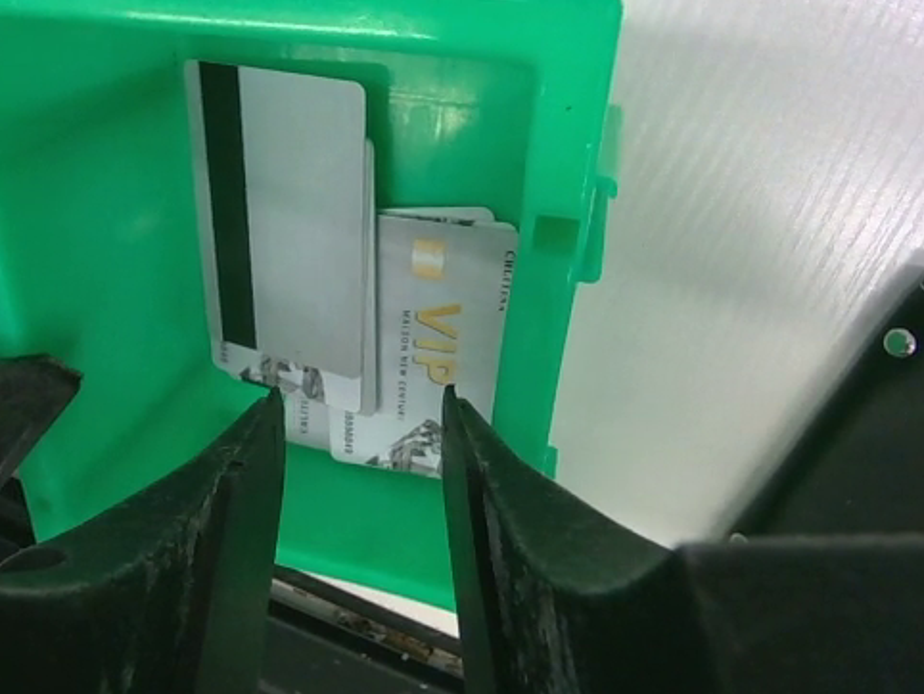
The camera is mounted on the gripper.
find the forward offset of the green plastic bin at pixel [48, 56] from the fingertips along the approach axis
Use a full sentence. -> In the gripper's forward direction, the gap from the tips to the green plastic bin measures 5.4 centimetres.
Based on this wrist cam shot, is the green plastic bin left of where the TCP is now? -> Yep.
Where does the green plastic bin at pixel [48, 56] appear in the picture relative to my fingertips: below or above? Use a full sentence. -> The green plastic bin at pixel [48, 56] appears above the fingertips in the picture.
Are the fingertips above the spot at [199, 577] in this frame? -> Yep.
